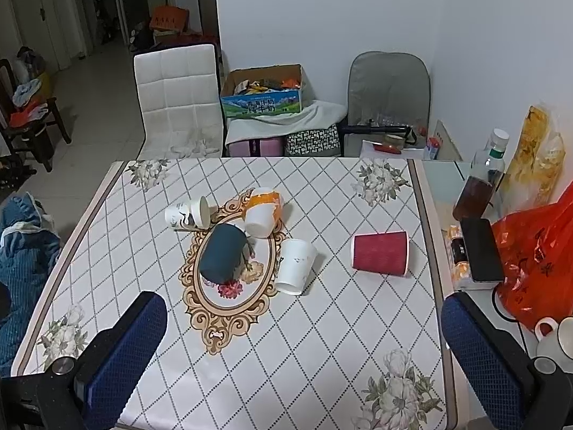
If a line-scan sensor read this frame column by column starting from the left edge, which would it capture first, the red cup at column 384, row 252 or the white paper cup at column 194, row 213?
the white paper cup
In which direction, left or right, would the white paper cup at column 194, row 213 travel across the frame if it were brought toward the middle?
right
